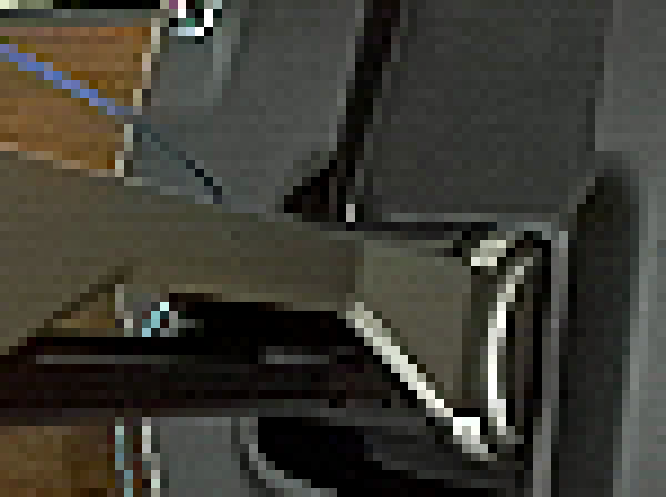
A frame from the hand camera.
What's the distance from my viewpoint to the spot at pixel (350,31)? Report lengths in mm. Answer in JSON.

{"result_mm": 590}

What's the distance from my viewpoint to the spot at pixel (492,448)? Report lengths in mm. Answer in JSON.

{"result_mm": 415}

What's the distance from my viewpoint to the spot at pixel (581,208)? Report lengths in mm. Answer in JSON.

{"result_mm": 448}

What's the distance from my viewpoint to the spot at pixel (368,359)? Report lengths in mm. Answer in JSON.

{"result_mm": 395}

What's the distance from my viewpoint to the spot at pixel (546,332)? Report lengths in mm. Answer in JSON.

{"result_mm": 422}

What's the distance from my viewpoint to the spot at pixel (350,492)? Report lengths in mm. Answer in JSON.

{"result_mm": 510}

